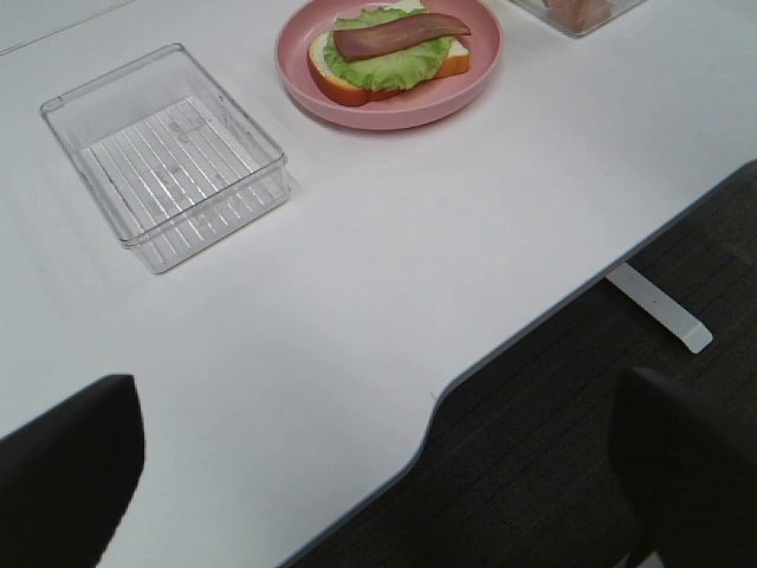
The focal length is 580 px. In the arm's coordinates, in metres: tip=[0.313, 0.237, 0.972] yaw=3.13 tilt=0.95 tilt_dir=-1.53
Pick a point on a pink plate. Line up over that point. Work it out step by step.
Pink plate: at (434, 99)
Going straight down, the gripper lands at: (401, 559)
Offset right in the image ≈ 0.039 m
Offset up in the image ≈ 0.367 m
Image right, in the arm's axes = (cos(yaw), sin(yaw)) = (cos(3.13), sin(3.13)) = (-1.000, 0.012)
Image up, in the arm's axes = (-sin(yaw), cos(yaw)) = (-0.012, -1.000)
Move = offset right × image right + offset up × image up = 0.039 × (-1.000, 0.012) + 0.367 × (-0.012, -1.000) = (-0.043, -0.367) m
Goal = tip + move = (0.313, 0.237) + (-0.043, -0.367) = (0.270, -0.130) m
Distance to move = √((-0.043)² + (-0.367)²) = 0.370 m
Lined up already (within 0.02 m)? 0.370 ≥ 0.02, so no
